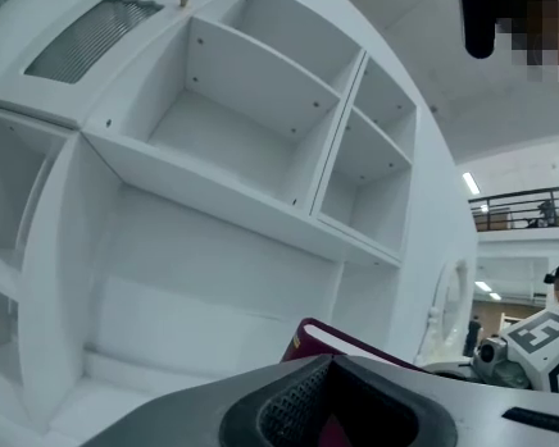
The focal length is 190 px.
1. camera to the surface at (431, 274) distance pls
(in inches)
About 33.7 inches.
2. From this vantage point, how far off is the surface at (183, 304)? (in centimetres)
That's 46.0 centimetres.
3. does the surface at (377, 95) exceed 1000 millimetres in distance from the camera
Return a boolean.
false
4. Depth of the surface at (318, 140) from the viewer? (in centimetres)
Somewhere near 43.2 centimetres.
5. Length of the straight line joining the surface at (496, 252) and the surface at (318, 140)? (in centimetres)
They're about 369.4 centimetres apart.
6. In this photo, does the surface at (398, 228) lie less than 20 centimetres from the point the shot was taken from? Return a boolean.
false
